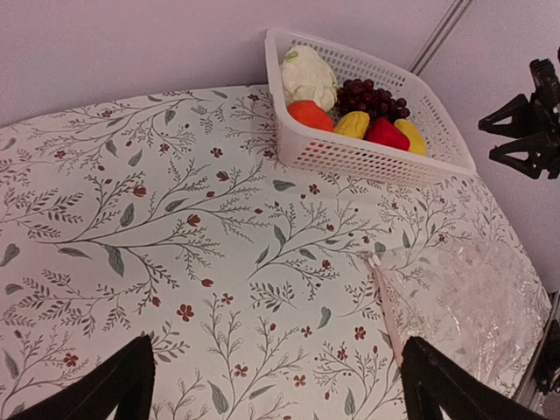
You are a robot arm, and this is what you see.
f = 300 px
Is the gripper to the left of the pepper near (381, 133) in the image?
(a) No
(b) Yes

b

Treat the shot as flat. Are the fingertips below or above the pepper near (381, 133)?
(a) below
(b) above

a

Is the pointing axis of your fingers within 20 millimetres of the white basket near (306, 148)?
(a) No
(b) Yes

a

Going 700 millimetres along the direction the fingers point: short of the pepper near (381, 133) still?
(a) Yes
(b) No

b

